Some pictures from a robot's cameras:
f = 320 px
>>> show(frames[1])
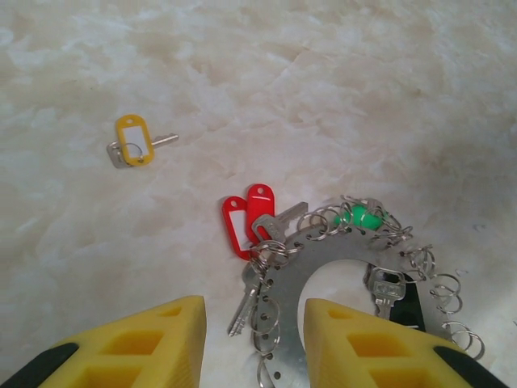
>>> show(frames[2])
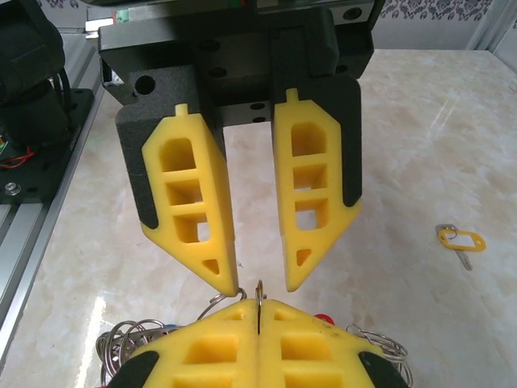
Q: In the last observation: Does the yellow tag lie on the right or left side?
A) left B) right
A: B)
